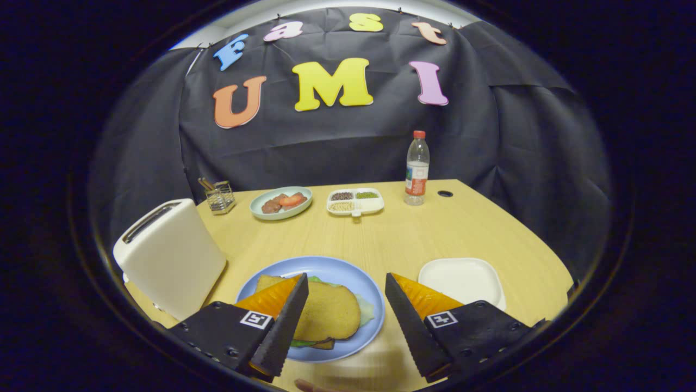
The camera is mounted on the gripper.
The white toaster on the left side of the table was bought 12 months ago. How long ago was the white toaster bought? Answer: The white toaster was bought 12 months ago.
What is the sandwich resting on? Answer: A blue plate
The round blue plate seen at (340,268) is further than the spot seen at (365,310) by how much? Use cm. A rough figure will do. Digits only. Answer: 8
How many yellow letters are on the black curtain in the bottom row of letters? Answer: There are two yellow letters in the bottom row, M and another I.
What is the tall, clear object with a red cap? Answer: It is a plastic bottle.
